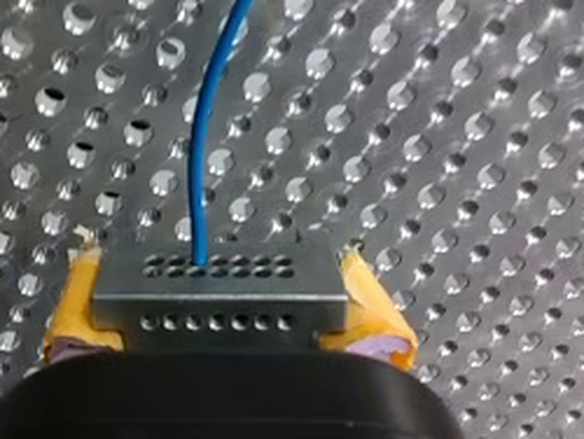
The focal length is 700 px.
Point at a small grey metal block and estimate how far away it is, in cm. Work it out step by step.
Pixel: (262, 300)
Edge pixels: (94, 296), (344, 296)
Size in pixels = 344 - 94 = 250 px
True size ≈ 4.0 cm
Distance = focal length · true size / size in pixels = 700 · 4.0 / 250 = 11.2 cm
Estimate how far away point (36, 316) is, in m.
0.256
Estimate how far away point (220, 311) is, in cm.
11.2
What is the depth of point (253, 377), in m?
0.079
